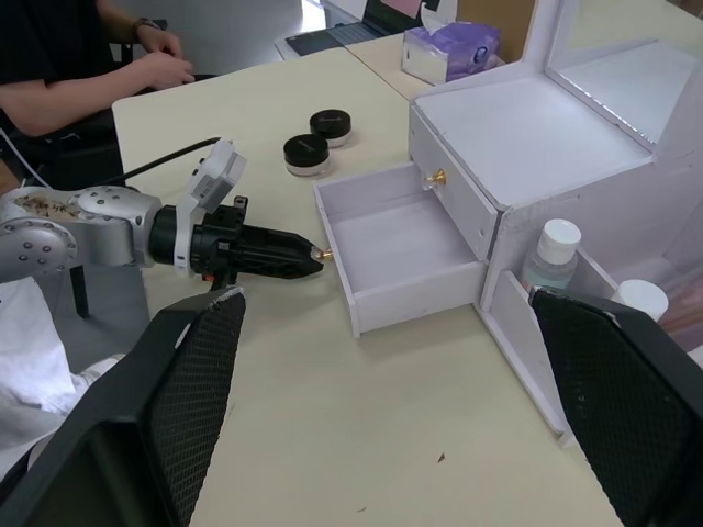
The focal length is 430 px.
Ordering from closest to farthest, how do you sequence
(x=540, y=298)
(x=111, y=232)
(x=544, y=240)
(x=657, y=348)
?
1. (x=657, y=348)
2. (x=540, y=298)
3. (x=544, y=240)
4. (x=111, y=232)

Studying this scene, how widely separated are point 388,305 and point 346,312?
47 mm

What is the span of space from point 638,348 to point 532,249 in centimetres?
23.2

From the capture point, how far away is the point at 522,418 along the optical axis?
300 millimetres

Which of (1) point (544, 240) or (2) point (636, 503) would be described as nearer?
(2) point (636, 503)

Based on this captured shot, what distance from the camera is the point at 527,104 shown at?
0.347 m

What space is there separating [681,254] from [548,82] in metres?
0.177

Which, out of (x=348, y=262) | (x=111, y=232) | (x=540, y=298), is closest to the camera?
(x=540, y=298)

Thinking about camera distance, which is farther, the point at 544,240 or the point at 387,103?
the point at 387,103

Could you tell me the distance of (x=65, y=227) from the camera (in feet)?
1.024

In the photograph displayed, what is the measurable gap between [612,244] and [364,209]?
0.725 ft

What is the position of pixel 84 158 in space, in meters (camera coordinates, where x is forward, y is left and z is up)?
(0.870, 0.546, 0.204)

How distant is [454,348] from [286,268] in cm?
15.1

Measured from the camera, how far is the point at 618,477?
7.3cm

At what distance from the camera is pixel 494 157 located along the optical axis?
30.5 centimetres

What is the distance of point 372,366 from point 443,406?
0.193ft

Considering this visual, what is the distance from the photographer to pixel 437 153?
1.107ft

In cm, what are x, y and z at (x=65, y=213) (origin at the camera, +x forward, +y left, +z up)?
(31.9, 21.4, 3.4)

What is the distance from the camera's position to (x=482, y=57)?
2.134 ft

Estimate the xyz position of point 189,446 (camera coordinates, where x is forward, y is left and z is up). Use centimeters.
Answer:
(7.1, 2.7, -3.1)

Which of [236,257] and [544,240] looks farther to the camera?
[236,257]

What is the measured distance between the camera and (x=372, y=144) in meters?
0.539

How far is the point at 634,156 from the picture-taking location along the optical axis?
29.0cm
